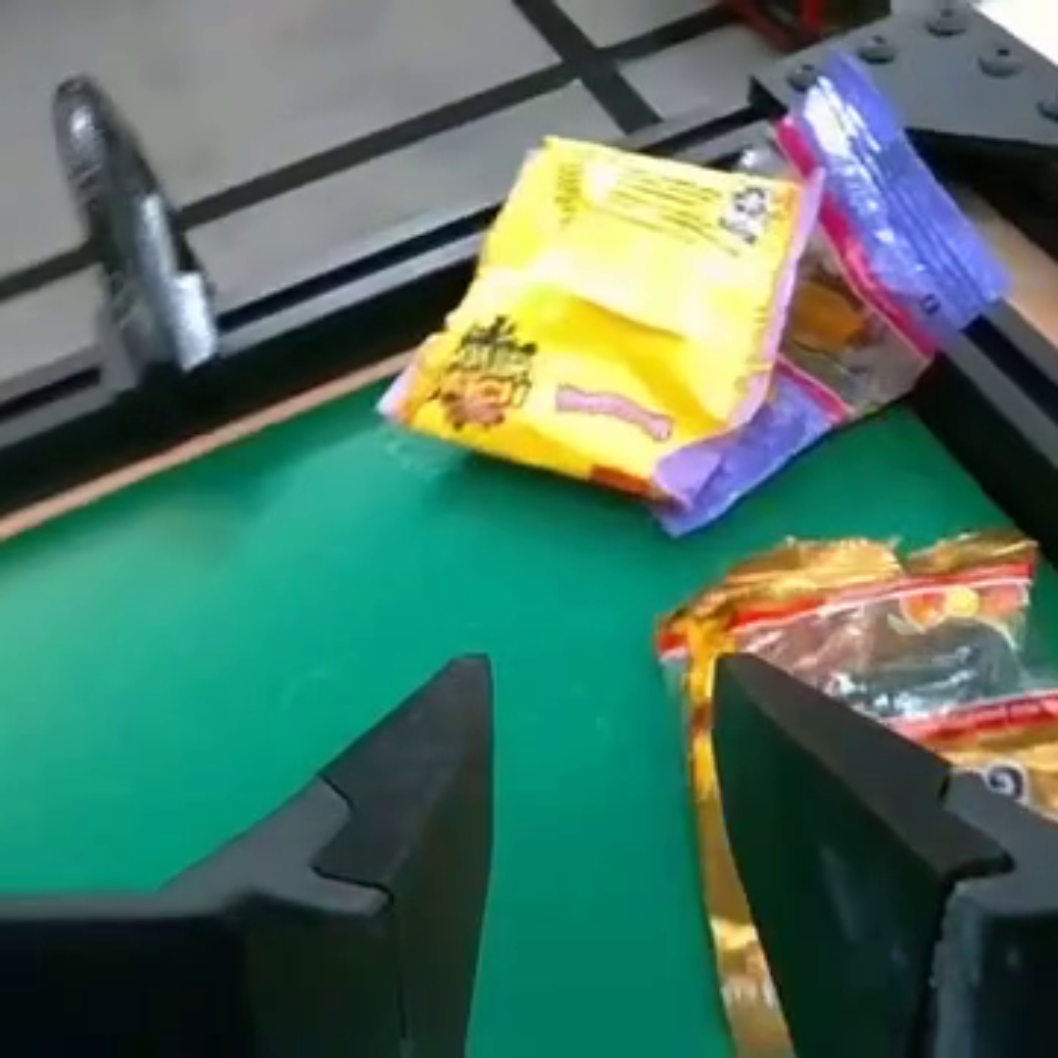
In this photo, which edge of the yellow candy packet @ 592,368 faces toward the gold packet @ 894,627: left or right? right
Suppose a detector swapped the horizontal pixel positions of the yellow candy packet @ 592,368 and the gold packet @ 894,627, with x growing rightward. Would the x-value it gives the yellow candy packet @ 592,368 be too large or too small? too large
